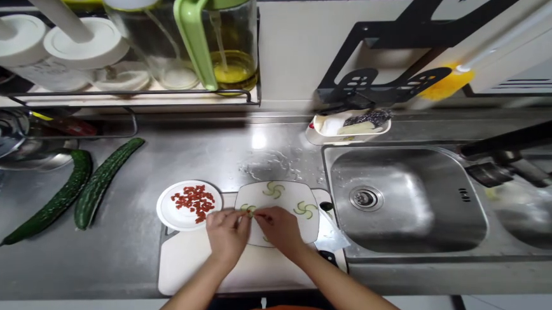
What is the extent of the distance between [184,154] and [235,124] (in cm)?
17.8

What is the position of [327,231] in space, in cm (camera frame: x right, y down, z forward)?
(11.1, 22.7, 46.7)

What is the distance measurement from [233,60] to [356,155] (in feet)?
1.94

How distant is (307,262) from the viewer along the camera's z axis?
0.33 m

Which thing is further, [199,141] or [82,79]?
[199,141]

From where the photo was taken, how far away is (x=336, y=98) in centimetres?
40.5

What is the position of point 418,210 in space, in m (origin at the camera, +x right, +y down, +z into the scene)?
(0.451, 0.238, 0.715)

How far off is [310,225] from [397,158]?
47.1 centimetres

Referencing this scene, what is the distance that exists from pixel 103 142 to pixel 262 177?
1.532 feet

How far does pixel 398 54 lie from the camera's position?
365 millimetres

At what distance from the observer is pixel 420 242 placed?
2.155 feet

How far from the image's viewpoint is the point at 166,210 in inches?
16.95

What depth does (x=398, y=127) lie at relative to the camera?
1.950 ft

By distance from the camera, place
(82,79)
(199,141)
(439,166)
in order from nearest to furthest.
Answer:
(82,79) < (199,141) < (439,166)

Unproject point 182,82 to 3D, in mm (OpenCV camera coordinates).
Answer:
(-133, -137, 275)

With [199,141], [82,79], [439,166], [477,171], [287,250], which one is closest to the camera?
[82,79]

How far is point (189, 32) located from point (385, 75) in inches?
15.31

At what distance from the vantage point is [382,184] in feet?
2.45

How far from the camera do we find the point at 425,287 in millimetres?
457

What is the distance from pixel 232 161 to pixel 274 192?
15.0 cm

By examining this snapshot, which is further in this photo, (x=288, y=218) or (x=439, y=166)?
(x=439, y=166)

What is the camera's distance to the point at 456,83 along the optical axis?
1.318 feet

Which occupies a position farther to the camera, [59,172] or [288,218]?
[59,172]
